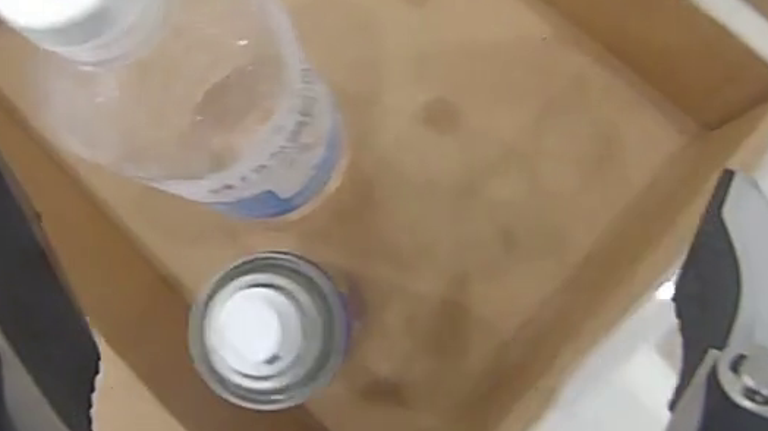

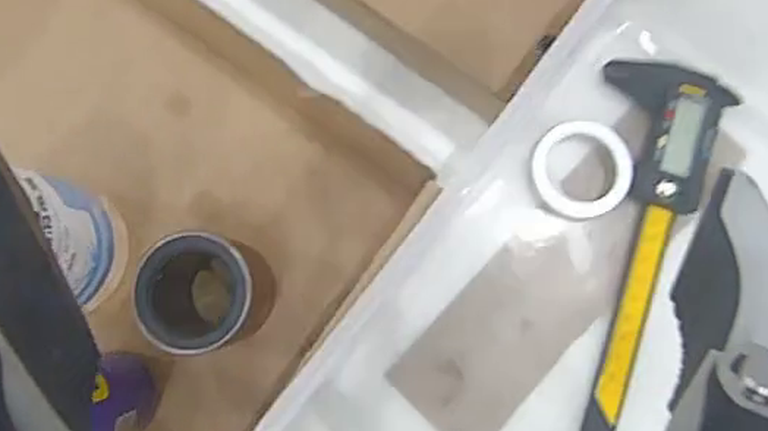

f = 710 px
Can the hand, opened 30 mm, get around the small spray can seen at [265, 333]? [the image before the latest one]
Nope.
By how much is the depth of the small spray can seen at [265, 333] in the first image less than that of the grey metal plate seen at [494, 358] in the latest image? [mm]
163 mm.
